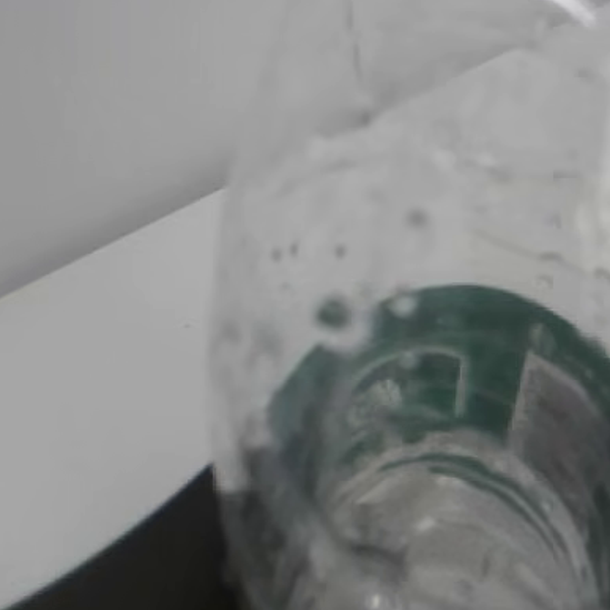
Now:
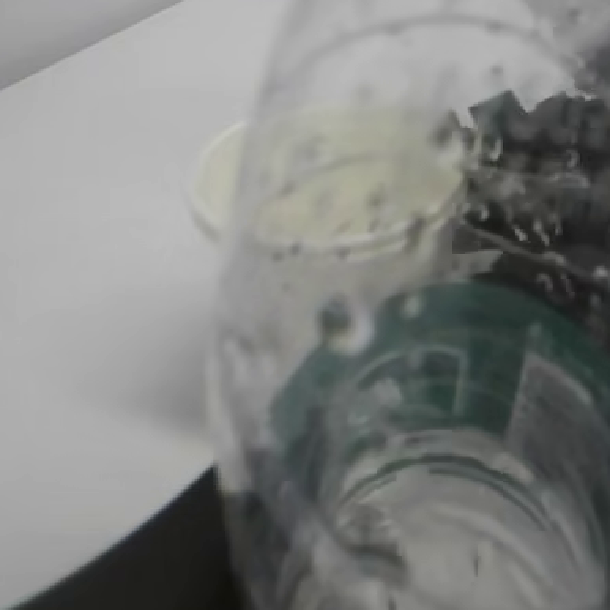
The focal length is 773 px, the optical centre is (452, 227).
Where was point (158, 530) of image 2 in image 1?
on the gripper
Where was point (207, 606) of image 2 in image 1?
on the gripper
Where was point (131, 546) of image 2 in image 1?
on the gripper
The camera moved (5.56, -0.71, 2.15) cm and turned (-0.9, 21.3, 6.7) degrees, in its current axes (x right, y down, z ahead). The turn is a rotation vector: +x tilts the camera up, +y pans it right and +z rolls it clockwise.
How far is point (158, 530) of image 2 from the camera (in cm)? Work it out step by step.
Match in image 1: it moves with the camera, so can't triangulate
Depth ≈ 8.0 cm
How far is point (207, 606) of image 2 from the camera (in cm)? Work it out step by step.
Match in image 1: it moves with the camera, so can't triangulate
Depth ≈ 6.9 cm
